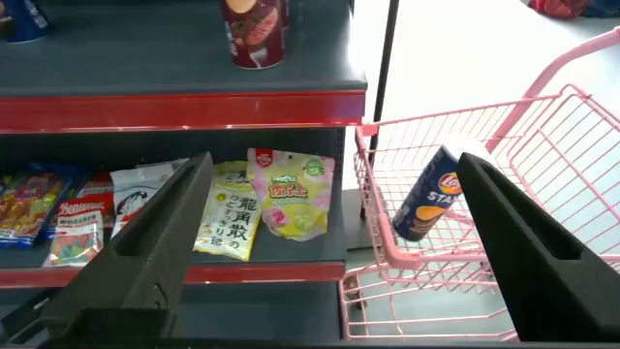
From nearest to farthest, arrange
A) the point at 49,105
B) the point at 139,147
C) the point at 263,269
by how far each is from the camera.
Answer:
the point at 49,105 < the point at 263,269 < the point at 139,147

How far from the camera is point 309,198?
616 mm

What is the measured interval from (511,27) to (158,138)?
124.85 inches

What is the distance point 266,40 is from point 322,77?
7.5cm

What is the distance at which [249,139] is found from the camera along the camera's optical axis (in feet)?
2.59

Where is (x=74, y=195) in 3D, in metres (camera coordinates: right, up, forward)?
(-0.563, -0.049, 0.766)

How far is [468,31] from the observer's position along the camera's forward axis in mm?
2739

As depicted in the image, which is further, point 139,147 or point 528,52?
point 528,52

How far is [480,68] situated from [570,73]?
646mm

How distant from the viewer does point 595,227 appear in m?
1.37

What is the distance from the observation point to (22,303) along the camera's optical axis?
3.195 feet

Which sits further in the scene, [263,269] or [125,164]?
[125,164]

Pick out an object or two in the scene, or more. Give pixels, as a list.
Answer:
- cart (562, 116)

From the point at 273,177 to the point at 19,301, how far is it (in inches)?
38.40

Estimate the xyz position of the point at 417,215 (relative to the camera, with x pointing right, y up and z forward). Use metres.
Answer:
(0.183, -0.068, 0.533)

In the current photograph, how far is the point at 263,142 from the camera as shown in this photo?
0.80 meters

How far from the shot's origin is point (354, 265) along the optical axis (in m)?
1.20

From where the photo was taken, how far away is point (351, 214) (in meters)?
1.30
